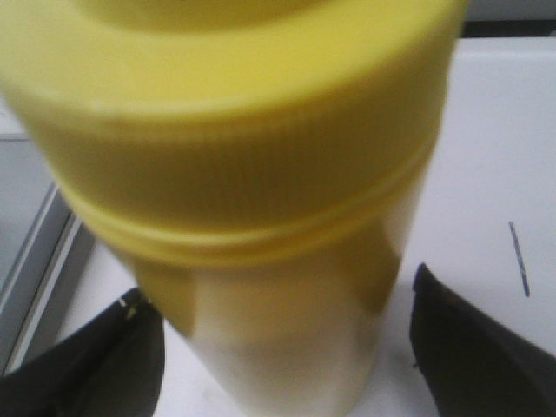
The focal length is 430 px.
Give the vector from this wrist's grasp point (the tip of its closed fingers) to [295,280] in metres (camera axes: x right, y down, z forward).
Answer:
(0.001, -0.018, -0.044)

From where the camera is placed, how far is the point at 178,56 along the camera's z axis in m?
0.058

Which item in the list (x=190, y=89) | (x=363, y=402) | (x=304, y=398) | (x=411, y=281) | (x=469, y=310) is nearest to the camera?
(x=190, y=89)

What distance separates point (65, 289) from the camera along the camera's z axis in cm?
21.0

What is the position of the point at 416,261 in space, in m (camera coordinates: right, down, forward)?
(0.067, 0.030, 0.204)

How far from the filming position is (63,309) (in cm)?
20.7

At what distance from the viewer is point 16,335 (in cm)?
17.5

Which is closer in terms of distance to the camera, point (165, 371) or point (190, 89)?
point (190, 89)

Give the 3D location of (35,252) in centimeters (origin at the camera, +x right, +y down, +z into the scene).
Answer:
(-10.4, 2.3, 18.8)

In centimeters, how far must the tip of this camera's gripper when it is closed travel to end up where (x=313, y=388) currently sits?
2.5

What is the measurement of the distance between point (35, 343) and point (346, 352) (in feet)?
0.469

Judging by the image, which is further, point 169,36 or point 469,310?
point 469,310

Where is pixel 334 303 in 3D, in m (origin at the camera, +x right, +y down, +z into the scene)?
(0.012, 0.021, 0.087)

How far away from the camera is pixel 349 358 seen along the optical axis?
0.118m

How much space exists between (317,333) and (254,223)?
0.039 meters

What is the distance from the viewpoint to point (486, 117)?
25.4 cm

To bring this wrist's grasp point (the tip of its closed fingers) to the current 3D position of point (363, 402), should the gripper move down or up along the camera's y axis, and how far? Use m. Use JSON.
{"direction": "down", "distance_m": 0.048}

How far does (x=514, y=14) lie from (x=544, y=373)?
0.285 m

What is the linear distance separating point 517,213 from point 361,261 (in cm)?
16.6

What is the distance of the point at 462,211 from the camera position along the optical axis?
218 millimetres

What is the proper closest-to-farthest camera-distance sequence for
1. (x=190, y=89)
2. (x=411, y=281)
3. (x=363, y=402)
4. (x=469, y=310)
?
(x=190, y=89)
(x=469, y=310)
(x=363, y=402)
(x=411, y=281)

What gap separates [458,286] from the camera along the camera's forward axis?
0.195 metres

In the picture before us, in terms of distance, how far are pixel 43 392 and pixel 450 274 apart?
0.176 metres

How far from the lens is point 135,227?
67mm

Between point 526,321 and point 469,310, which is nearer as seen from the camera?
point 469,310

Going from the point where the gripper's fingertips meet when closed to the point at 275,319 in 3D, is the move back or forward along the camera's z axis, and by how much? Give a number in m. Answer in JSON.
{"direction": "back", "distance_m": 0.036}

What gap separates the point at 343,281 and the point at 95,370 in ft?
0.163
